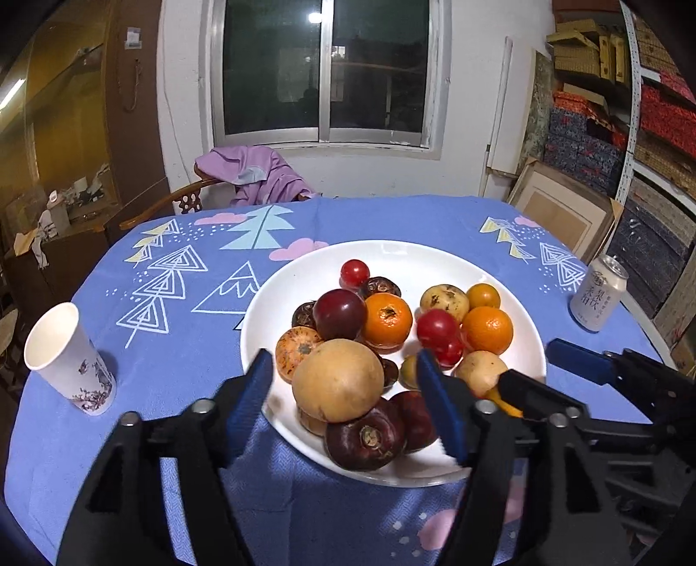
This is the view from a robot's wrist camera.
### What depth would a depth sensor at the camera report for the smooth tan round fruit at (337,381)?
Around 114 millimeters.

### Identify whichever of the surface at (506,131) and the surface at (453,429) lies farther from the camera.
The surface at (506,131) sits farther back.

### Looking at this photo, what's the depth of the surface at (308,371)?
Around 121 millimeters.

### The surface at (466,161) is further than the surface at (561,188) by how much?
Something like 307 millimeters.

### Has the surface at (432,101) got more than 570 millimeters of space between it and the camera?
Yes

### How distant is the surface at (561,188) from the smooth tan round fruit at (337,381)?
Around 1409 millimeters, point to point.

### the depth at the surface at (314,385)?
Depth: 116 millimeters.

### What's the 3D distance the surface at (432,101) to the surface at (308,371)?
I get 1460 millimeters.

